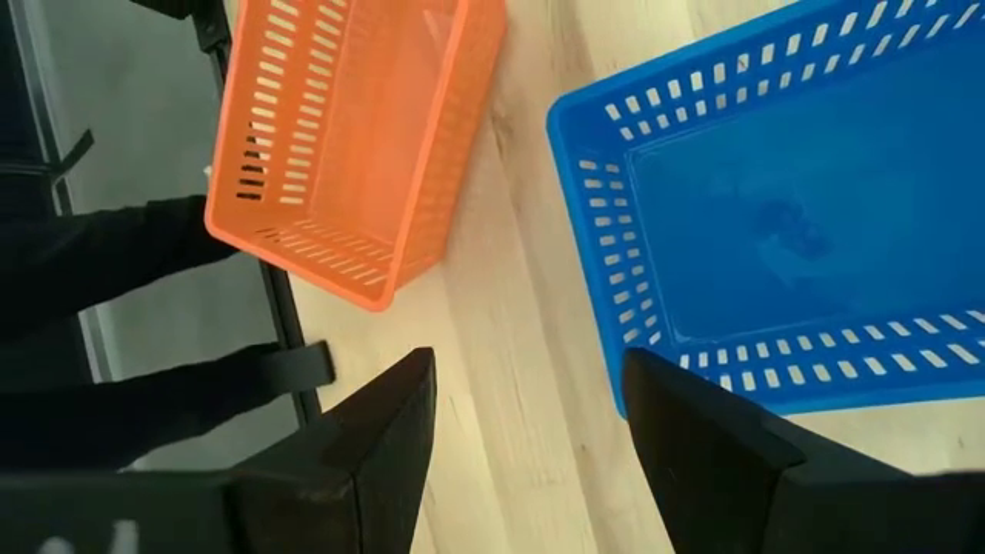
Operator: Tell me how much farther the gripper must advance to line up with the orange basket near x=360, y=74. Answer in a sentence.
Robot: Depth-wise, along the approach, the orange basket near x=360, y=74 lies in front of the fingers by 190 mm.
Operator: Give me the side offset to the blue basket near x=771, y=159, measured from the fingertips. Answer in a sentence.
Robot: The horizontal offset in the image from the tool tip to the blue basket near x=771, y=159 is 98 mm right.
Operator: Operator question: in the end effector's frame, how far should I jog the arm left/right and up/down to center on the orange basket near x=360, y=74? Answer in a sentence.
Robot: Aligning the claw with the orange basket near x=360, y=74 in the tool frame takes 79 mm left and 65 mm up.
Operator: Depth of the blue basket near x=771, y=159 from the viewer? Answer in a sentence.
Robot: The distance between the lens and the blue basket near x=771, y=159 is 191 mm.
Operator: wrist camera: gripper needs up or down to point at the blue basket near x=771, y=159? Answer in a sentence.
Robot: To point right at the blue basket near x=771, y=159, the image-frame shift for the gripper is up.
